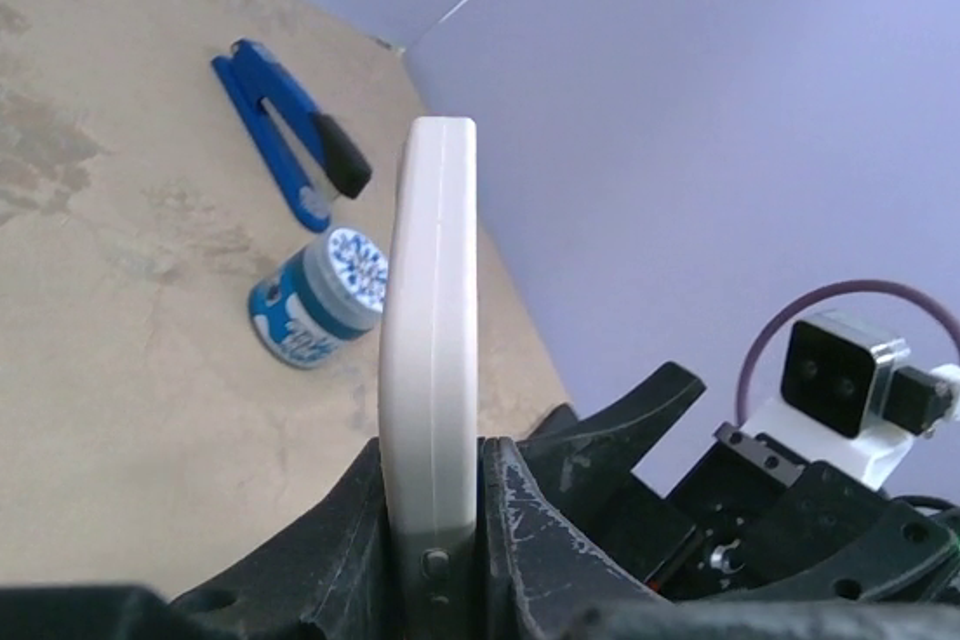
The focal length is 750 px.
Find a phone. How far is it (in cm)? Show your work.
Location: (430, 303)
Endpoints: (380, 426), (477, 426)
Size in the image = 477 - 380 = 97 px
Real size: about 1.2 cm
Distance from the camera = focal length * real size / size in the image = 750 * 1.2 / 97 = 9.3 cm
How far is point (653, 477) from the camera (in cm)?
79.0
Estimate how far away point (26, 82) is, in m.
0.401
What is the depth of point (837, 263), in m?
0.709
